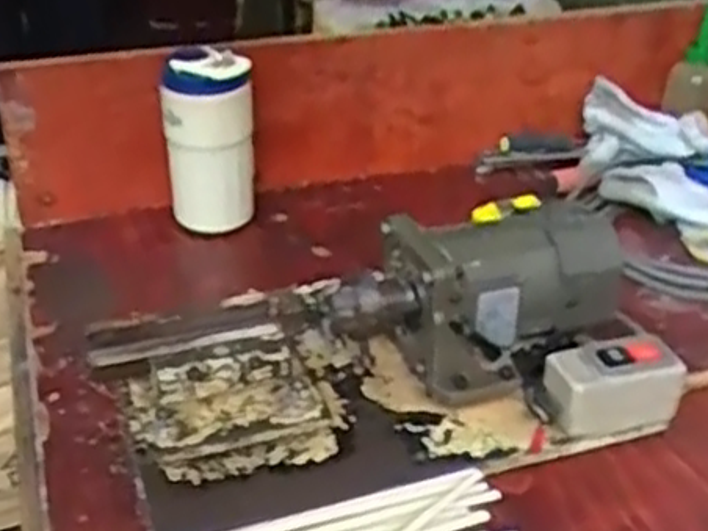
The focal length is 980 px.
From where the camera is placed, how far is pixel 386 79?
983mm

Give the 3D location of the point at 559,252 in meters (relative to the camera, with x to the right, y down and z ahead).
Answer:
(0.140, -0.008, 0.675)

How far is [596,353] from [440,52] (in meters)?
0.42

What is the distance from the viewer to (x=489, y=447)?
2.089 feet

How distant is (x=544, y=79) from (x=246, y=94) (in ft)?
1.13

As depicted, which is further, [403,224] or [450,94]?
[450,94]

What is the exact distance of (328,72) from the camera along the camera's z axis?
94.5cm

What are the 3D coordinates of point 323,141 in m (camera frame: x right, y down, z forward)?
(-0.032, -0.126, 1.001)

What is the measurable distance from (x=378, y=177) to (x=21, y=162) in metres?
0.36

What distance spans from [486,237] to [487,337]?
0.07 m

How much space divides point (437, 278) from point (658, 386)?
0.16 metres

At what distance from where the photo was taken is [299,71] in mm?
918

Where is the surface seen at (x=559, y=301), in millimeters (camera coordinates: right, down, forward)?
(143, 25, 688)

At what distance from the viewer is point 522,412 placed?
0.67m

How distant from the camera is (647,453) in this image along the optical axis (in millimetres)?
648

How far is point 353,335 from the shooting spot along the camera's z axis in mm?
683

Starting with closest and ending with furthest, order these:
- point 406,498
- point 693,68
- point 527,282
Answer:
1. point 406,498
2. point 527,282
3. point 693,68

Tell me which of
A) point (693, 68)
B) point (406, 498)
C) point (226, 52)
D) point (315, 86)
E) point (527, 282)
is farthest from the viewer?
point (693, 68)

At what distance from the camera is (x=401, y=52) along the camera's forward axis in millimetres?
948

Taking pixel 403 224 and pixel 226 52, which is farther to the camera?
pixel 226 52

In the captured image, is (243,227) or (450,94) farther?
(450,94)

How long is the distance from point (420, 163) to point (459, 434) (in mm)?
443

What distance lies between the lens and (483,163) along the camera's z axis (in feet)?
3.31
